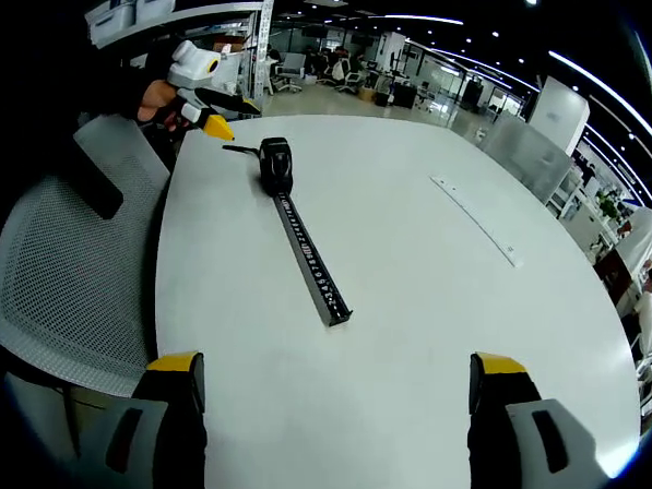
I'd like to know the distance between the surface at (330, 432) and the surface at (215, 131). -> 15.4 in
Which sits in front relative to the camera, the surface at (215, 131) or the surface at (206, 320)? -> The surface at (206, 320)
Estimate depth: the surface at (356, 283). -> 11.3 in
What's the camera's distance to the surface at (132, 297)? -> 8.2 in
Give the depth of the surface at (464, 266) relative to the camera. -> 13.2 in
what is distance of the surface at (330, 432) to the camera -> 6.5 in
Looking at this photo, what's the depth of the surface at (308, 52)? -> 169.2 in
